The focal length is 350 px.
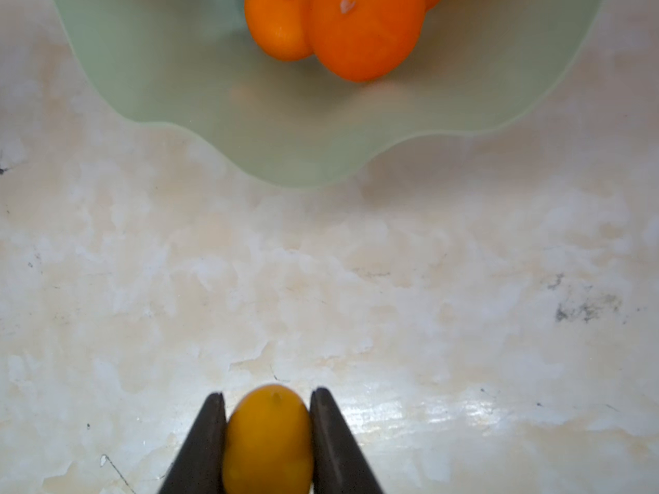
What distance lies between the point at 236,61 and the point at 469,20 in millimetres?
99

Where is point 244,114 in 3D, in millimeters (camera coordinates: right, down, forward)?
(-34, -49, 131)

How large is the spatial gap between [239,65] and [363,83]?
60mm

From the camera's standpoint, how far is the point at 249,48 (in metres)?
0.17

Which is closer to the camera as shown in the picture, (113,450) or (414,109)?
(414,109)

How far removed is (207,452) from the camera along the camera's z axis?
7.3 centimetres

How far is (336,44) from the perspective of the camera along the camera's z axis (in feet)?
0.41

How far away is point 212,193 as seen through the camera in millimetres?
183

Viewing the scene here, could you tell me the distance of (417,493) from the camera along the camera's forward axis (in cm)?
20.1

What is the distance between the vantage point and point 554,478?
7.76 inches

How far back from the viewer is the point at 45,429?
204mm

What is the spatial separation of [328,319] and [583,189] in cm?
13.0

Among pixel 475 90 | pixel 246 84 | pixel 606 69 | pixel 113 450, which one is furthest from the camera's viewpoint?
pixel 113 450

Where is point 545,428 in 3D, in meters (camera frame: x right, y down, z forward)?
(0.098, 0.078, 0.194)

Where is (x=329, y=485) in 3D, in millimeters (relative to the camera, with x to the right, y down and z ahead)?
(-1, 42, 72)

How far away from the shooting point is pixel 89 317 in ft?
0.64

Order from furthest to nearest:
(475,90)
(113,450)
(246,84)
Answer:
1. (113,450)
2. (246,84)
3. (475,90)

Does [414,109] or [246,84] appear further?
[246,84]

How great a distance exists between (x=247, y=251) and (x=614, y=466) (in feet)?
0.64

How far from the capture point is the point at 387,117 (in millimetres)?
124

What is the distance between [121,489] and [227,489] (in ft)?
0.61

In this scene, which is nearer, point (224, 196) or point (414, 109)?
point (414, 109)

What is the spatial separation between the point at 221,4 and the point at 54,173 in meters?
0.14
